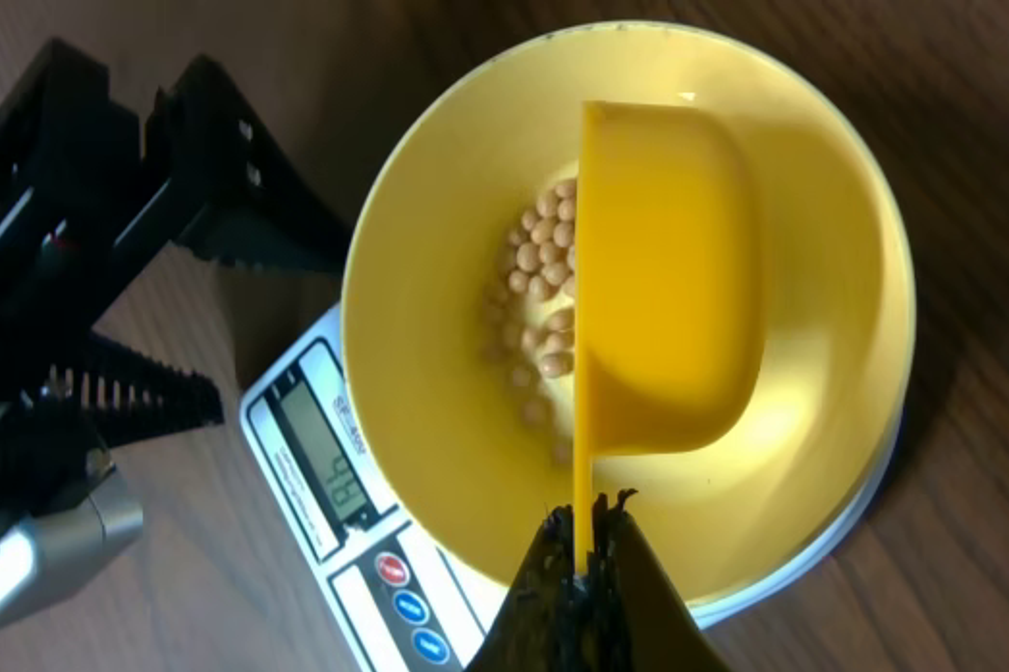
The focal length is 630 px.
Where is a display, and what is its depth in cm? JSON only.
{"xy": [328, 462], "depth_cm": 22.9}
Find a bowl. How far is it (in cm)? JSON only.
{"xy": [409, 309], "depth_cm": 16.3}
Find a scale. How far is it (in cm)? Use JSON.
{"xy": [413, 605], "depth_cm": 21.6}
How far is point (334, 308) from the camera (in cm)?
22.5
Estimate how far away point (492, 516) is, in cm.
15.9
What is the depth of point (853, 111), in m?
0.19
